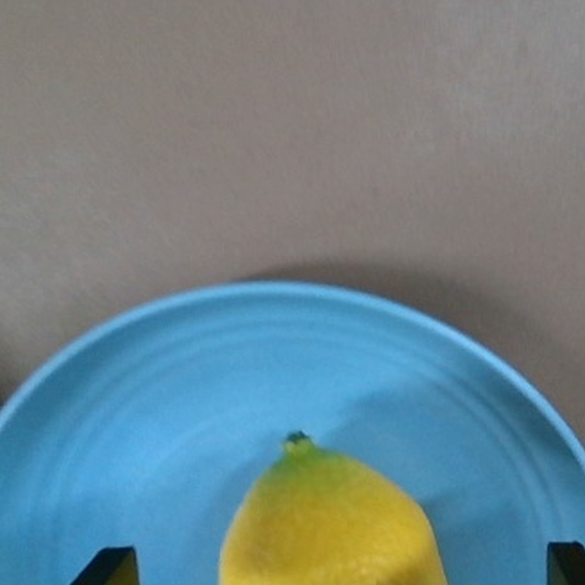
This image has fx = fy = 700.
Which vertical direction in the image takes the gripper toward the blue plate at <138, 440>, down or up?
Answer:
up
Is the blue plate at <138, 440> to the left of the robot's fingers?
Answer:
yep
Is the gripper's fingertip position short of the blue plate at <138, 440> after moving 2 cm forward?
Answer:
yep
